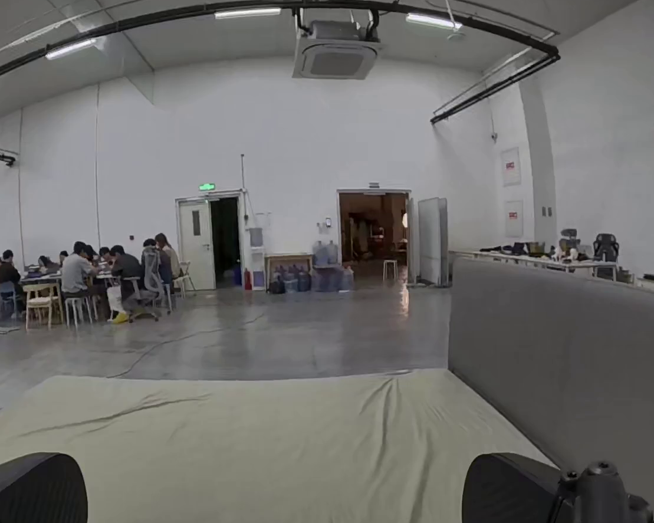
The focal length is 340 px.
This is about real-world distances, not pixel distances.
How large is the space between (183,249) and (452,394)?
6.792 m

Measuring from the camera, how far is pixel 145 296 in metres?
4.336

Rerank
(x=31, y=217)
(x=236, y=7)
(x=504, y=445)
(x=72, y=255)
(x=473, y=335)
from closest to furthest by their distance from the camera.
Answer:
(x=504, y=445)
(x=473, y=335)
(x=236, y=7)
(x=72, y=255)
(x=31, y=217)

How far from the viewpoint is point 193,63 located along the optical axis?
21.388 ft

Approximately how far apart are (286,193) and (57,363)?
216.78 inches

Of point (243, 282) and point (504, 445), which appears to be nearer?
point (504, 445)

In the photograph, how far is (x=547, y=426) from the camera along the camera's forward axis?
0.754m

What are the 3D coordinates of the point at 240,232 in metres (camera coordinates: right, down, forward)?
(-1.807, -0.643, 6.925)

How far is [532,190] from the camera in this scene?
655.2cm

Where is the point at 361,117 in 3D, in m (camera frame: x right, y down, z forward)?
(0.858, -3.248, 7.204)

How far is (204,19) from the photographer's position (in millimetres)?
4967

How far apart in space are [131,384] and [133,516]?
0.847 metres

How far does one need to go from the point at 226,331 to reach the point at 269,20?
5724 mm

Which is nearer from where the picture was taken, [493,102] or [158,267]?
[158,267]

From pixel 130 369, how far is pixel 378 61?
7.977 meters

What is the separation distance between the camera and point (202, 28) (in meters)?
5.256

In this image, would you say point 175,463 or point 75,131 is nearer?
point 175,463

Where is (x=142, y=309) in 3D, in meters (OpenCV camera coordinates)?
(-2.734, 0.692, 4.428)

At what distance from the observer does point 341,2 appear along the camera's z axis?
302.8 centimetres

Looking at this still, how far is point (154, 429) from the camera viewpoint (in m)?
0.918

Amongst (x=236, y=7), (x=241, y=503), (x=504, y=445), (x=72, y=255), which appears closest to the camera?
(x=241, y=503)

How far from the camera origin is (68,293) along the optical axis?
383.8cm

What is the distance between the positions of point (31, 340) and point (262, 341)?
3.206m
